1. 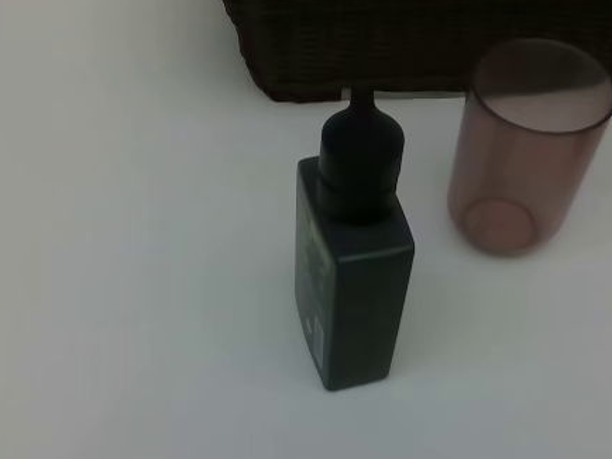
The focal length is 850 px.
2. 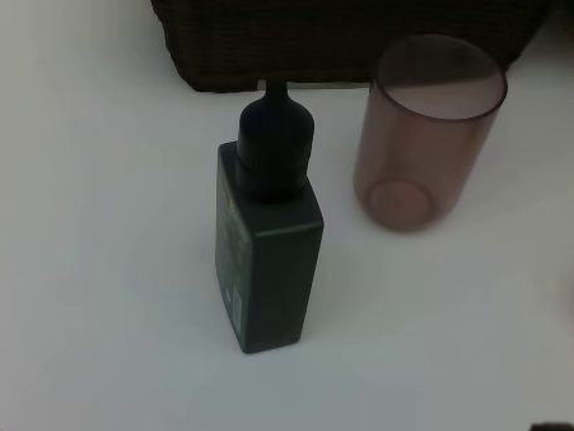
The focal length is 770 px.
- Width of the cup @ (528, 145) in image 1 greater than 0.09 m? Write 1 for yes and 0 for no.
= 0
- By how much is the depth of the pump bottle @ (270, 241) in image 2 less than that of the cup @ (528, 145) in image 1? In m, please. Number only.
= 0.054
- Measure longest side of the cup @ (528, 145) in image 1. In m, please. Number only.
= 0.112
